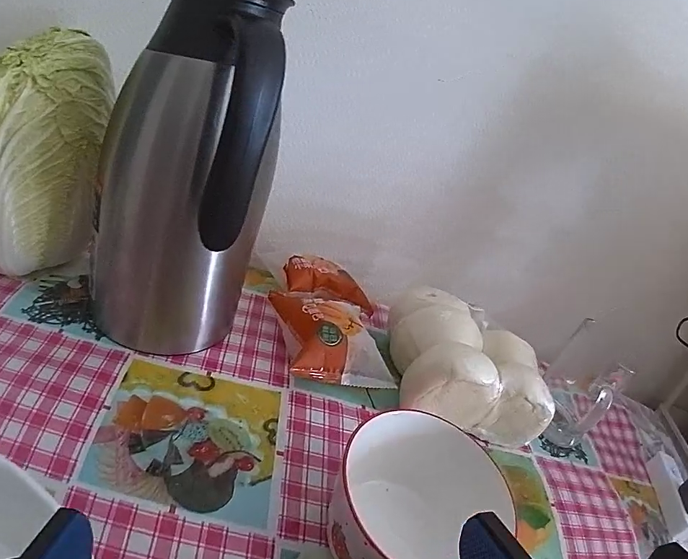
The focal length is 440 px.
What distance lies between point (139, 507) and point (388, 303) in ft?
1.33

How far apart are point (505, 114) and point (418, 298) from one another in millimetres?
239

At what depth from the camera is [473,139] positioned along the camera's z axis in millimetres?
461

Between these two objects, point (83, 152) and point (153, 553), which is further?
point (83, 152)

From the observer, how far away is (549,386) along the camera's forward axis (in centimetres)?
42.3

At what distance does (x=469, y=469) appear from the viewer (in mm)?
253

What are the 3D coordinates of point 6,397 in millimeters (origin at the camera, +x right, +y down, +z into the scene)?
(-215, 66, 216)

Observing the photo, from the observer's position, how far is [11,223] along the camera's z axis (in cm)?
26.8

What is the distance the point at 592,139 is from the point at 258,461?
19.99 inches

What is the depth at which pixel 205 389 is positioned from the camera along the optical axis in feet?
0.97

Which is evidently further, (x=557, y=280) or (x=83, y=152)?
(x=557, y=280)

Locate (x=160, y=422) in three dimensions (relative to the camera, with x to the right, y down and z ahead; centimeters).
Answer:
(-11.7, 8.9, 25.6)

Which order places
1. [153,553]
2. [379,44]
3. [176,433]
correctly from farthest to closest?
[379,44] > [176,433] > [153,553]

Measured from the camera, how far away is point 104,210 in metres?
0.27

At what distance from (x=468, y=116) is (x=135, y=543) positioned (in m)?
0.48

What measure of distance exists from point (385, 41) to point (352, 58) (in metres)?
0.04

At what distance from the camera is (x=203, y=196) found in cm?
22.2

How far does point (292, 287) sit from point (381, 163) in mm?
178

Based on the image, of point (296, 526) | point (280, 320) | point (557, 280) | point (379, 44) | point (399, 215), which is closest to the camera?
point (296, 526)

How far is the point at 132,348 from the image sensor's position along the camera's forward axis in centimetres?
30.5

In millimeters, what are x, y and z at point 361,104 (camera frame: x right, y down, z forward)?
(23, -183, 436)

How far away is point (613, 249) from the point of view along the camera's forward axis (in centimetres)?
53.6

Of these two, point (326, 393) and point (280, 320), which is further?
point (280, 320)
